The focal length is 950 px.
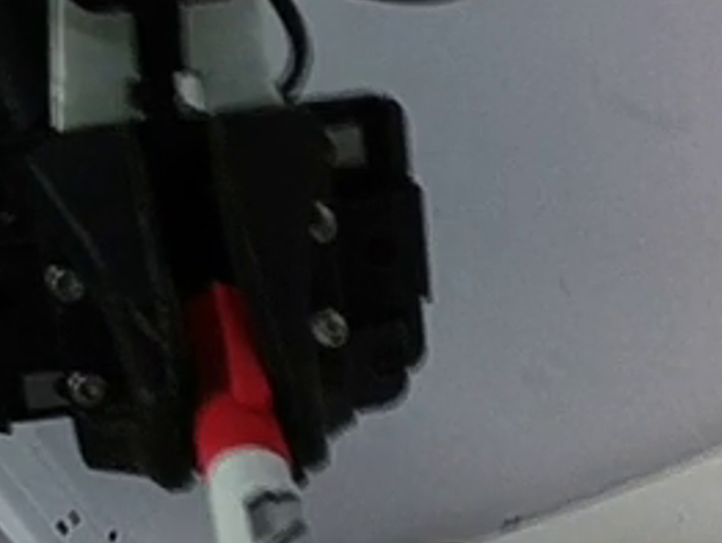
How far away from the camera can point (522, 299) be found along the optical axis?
2.235 feet

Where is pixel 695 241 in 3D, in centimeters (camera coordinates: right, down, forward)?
(24.5, -1.8, 66.9)

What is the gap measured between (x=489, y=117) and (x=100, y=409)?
49.0 cm

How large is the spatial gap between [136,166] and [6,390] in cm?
6.7

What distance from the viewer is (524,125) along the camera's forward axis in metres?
0.632

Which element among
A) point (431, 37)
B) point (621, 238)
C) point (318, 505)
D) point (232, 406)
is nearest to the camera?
point (232, 406)

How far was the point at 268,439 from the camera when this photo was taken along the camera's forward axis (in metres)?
0.119

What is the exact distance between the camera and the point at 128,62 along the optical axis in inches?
7.32

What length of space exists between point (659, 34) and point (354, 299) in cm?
47.7

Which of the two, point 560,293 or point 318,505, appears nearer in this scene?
point 560,293

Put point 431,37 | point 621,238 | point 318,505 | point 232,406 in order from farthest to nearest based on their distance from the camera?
point 318,505, point 621,238, point 431,37, point 232,406

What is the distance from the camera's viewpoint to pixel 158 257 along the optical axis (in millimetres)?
144

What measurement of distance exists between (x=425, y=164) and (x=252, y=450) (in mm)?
537

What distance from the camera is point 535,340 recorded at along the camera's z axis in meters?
0.694

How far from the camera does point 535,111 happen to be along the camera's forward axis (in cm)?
62.9

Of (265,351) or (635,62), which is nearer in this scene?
(265,351)

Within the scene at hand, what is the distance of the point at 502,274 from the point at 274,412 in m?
0.557

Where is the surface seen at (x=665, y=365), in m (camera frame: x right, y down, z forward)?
(0.233, 0.076, 0.707)

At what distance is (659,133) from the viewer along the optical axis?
637 mm

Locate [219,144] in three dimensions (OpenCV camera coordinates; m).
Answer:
(-0.026, -0.023, 0.173)

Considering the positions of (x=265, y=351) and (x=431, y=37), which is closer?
(x=265, y=351)

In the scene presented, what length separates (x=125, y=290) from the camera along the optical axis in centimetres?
14.2

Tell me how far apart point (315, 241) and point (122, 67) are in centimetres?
5.7
